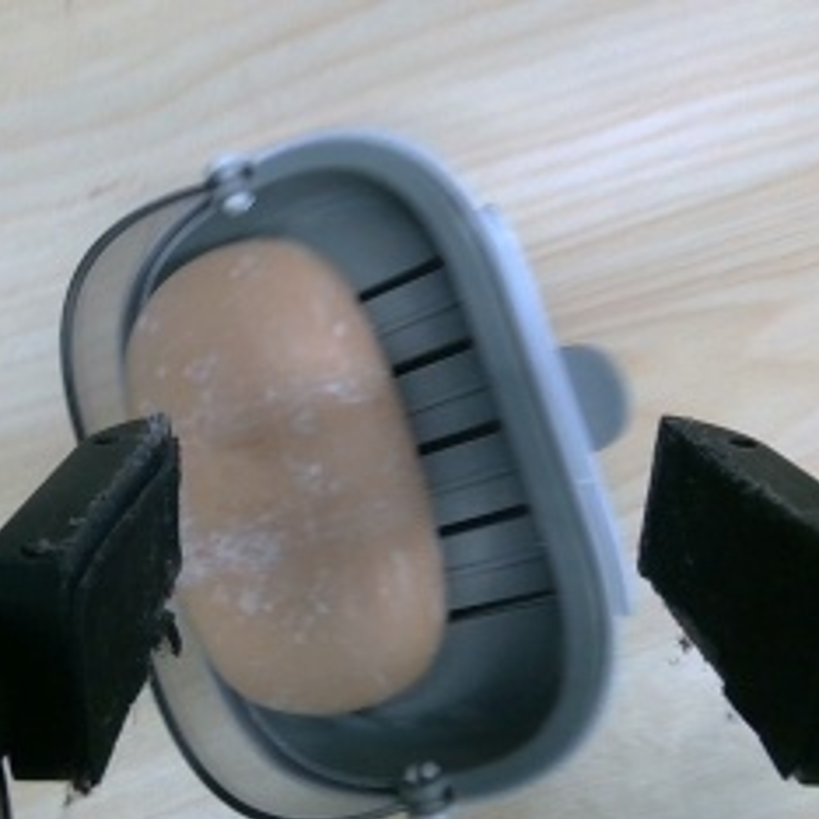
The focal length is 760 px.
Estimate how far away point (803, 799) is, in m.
0.19
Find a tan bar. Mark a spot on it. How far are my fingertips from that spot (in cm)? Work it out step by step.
Where the fingertips would meet: pixel (411, 470), depth ~ 11.4 cm
Tan bar: pixel (288, 474), depth ~ 14.6 cm
Ahead = object depth - fingertip depth = 14.6 - 11.4 = 3.2 cm
Right of the fingertips ~ -2.1 cm
Down from the fingertips ~ 0.3 cm
Straight-line distance = sqrt(ahead**2 + right**2 + down**2) = sqrt(3.2**2 + (-2.1)**2 + 0.3**2) = 3.8 cm
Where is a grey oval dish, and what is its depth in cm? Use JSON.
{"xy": [516, 404], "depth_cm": 13.5}
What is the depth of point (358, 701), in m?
0.15
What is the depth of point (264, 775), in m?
0.19
